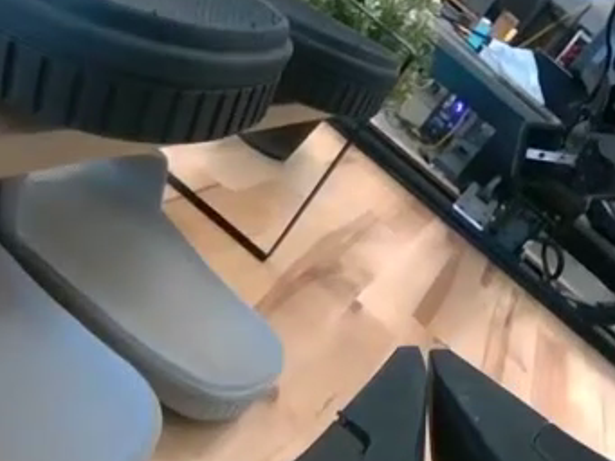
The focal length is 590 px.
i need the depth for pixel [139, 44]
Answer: About 0.116 m
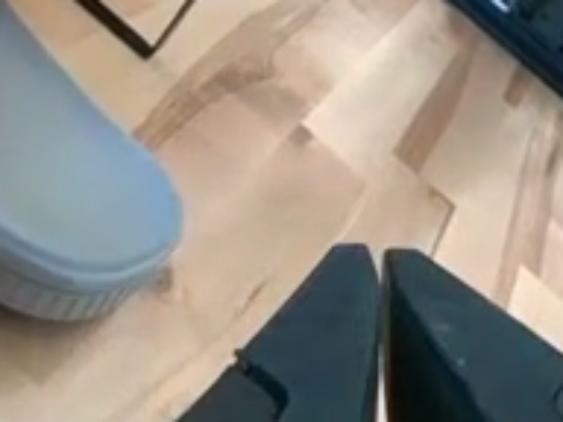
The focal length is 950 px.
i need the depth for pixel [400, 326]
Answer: About 0.089 m
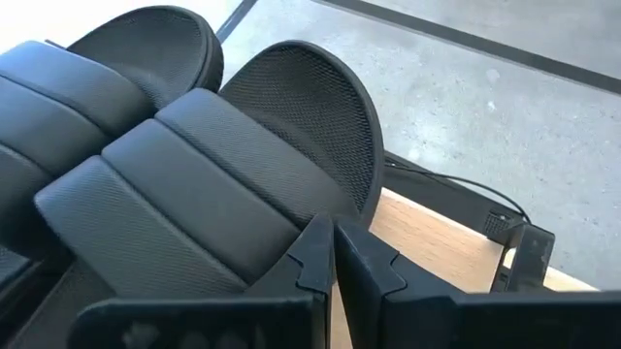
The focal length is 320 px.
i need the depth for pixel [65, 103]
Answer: About 0.152 m
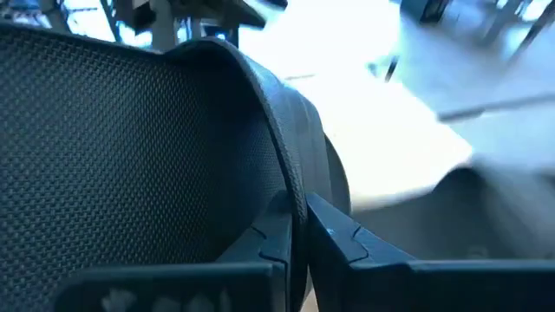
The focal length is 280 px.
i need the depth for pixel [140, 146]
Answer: About 0.109 m
